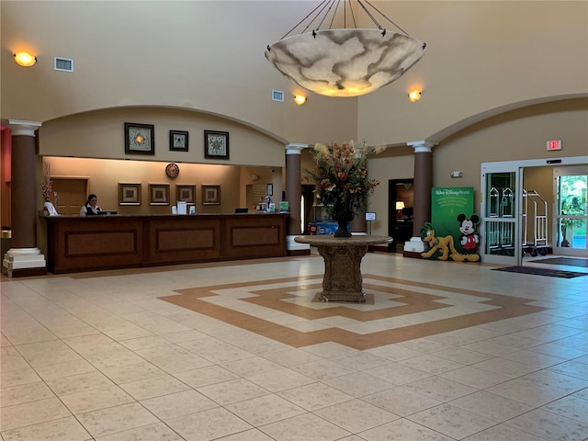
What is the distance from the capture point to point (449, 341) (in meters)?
4.84

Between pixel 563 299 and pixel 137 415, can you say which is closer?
pixel 137 415

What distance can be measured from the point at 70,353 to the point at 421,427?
299 centimetres

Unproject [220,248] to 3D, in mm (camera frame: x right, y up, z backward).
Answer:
(-1544, -592, -11258)

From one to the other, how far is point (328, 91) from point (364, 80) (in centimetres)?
49

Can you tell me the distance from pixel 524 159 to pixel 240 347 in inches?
324

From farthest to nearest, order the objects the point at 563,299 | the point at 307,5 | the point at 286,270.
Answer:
the point at 307,5 → the point at 286,270 → the point at 563,299

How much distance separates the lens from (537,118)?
10406mm

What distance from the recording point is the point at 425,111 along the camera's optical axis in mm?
11664

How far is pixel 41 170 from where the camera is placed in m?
9.74

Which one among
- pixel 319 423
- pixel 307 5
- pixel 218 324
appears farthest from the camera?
pixel 307 5

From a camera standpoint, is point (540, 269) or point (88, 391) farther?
point (540, 269)

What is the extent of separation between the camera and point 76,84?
9.42m

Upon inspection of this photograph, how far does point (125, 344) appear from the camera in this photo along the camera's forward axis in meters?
4.75

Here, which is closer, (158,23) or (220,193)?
(158,23)

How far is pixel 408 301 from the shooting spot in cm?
669

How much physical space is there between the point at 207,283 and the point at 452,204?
609 cm

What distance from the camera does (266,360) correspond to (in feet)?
14.0

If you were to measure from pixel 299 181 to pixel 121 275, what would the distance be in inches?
195

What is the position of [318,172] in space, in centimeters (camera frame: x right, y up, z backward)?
(31, 61, -672)

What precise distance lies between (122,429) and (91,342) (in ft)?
6.76

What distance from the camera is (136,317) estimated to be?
230 inches

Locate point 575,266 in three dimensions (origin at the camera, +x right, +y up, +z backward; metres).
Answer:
(5.50, -0.91, -10.40)
